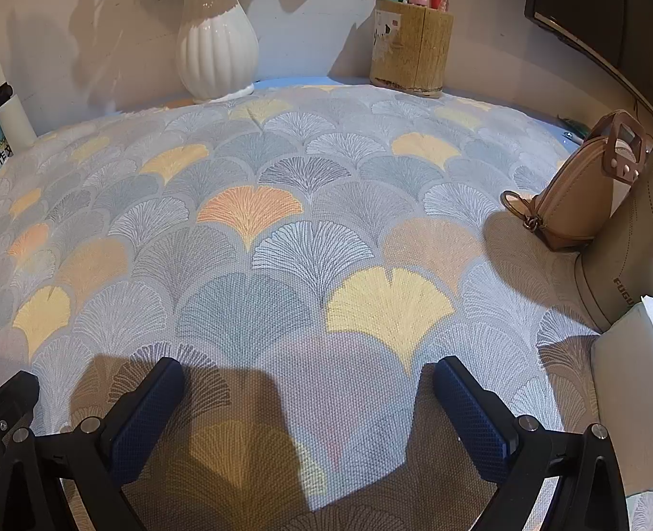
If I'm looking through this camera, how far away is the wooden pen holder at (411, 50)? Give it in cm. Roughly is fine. 25 centimeters
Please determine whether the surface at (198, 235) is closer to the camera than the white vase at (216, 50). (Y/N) Y
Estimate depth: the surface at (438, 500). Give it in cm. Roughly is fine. 8 centimeters
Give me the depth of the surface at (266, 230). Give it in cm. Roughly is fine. 15 centimeters
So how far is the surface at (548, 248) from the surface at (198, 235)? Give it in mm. 212 millimeters
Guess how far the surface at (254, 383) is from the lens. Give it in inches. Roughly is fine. 4 inches
